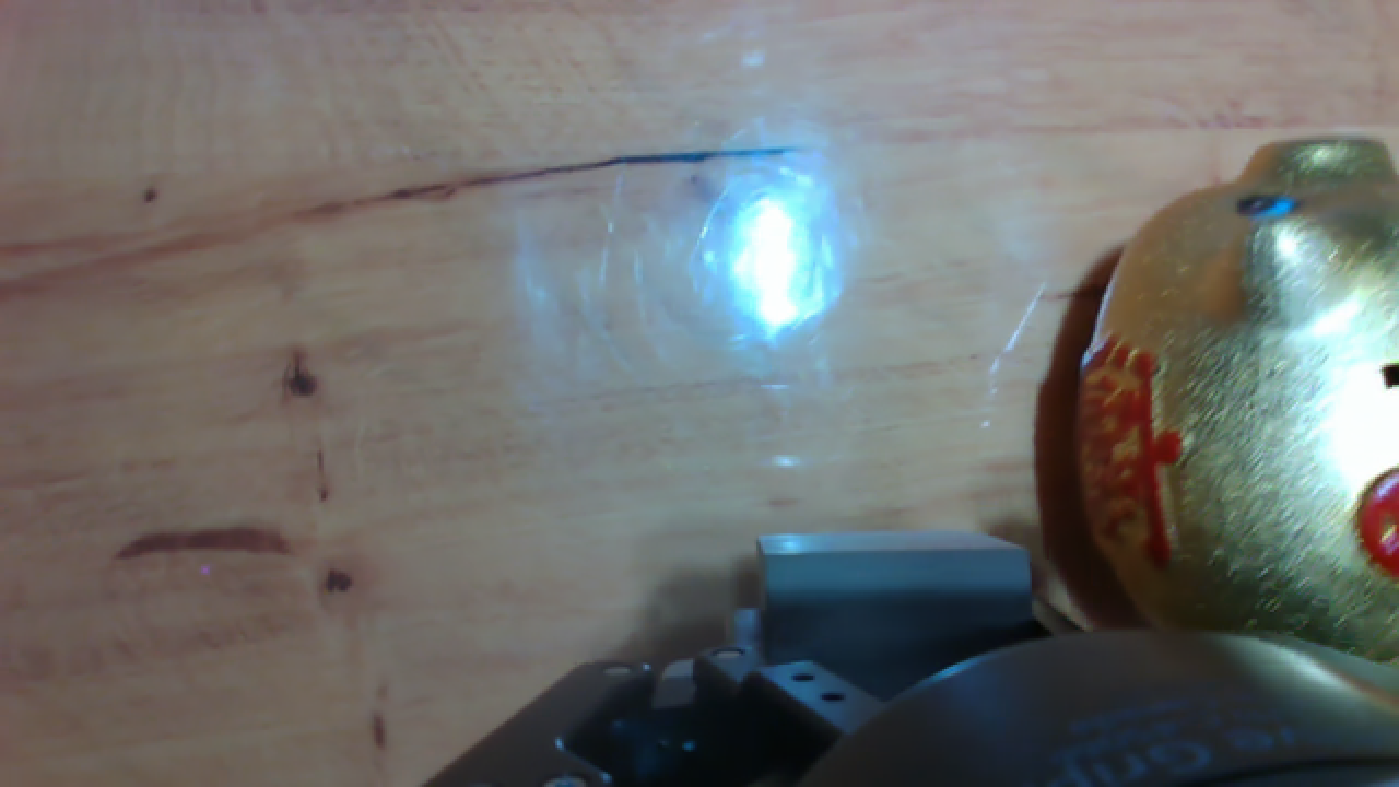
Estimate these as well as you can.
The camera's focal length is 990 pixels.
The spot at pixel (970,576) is 19cm above the tabletop.
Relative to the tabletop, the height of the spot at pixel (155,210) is 0cm.
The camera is 36cm above the tabletop.
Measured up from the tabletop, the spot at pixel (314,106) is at 0cm.
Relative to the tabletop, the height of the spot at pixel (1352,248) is 11cm.
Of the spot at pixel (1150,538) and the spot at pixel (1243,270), the spot at pixel (1150,538) is lower.
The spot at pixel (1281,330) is 11cm above the tabletop.
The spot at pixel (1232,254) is 10cm above the tabletop.
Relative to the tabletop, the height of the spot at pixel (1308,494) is 11cm.
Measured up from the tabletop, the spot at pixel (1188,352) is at 9cm.
